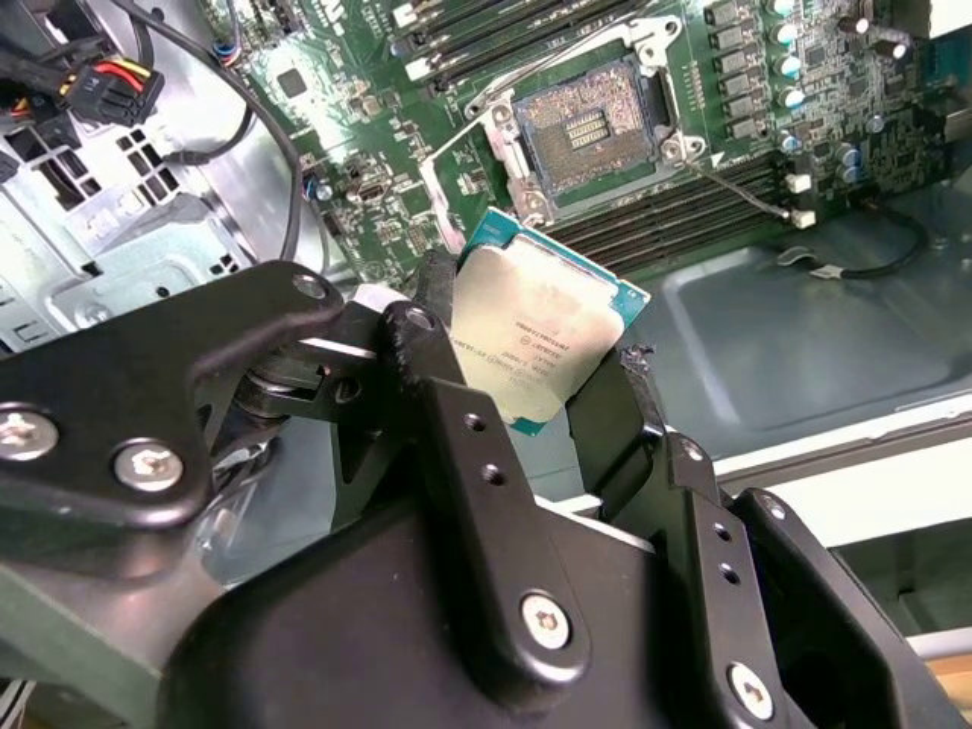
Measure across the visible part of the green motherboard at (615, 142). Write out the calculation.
Physical size: about 31.0 cm
Edges: (295, 142), (945, 142)
Size in pixels = 945 - 295 = 650 px
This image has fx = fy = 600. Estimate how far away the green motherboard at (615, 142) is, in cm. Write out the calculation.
Depth = focal length * physical size / size in pixels = 600 * 31.0 / 650 = 28.6 cm
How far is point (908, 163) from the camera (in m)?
0.29
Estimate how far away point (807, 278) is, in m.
0.29
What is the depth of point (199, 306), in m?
0.09
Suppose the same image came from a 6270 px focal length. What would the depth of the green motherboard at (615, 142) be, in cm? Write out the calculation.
Depth = focal length * physical size / size in pixels = 6270 * 31.0 / 650 = 299.0 cm
